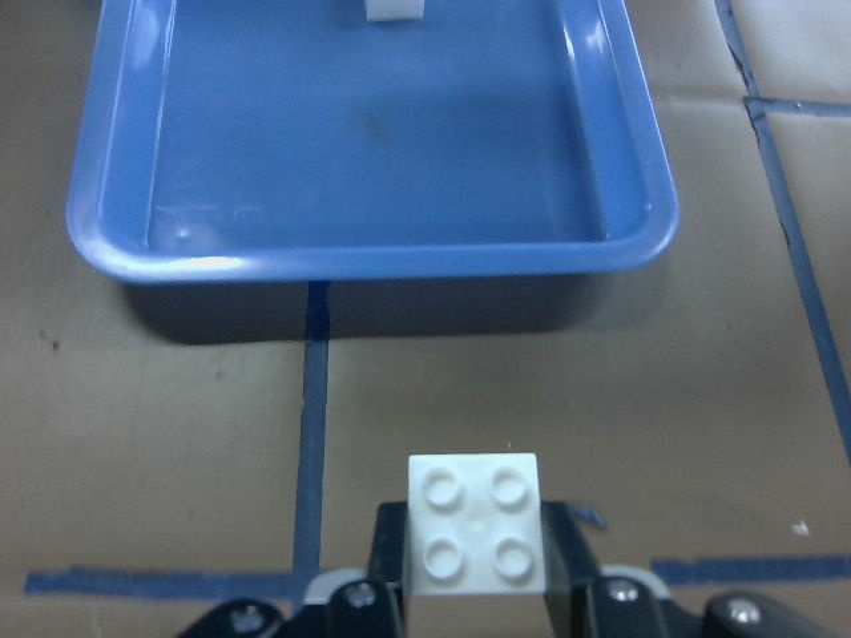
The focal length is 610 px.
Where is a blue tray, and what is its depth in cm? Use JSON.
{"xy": [279, 140], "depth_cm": 31.3}
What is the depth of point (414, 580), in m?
0.120
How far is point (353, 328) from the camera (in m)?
0.274
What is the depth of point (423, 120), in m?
0.325
